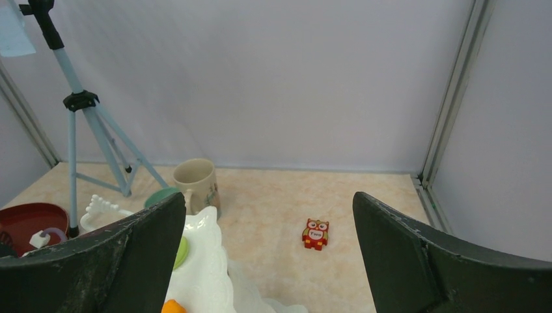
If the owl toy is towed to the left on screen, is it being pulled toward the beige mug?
Yes.
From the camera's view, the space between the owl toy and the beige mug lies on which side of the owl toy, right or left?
Left.
